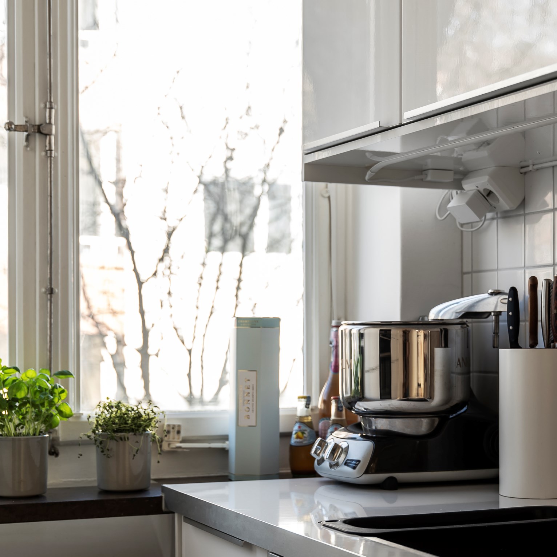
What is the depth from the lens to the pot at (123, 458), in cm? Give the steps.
Opposite edges: (123, 434), (123, 491)
True span parallel to the image plane ≈ 10.9 cm
Span in the image = 491 - 434 = 57 px
Focal length ≈ 1310 px
Depth = focal length · true span / span in the image = 1310 · 10.9 / 57 = 250.5 cm
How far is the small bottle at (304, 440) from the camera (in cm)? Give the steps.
Opposite edges: (305, 395), (301, 475)
True span parallel to the image plane ≈ 16.6 cm
Span in the image = √((305 - 301)² + (475 - 395)²) = 80 px
Depth = focal length · true span / span in the image = 1310 · 16.6 / 80 = 271.8 cm
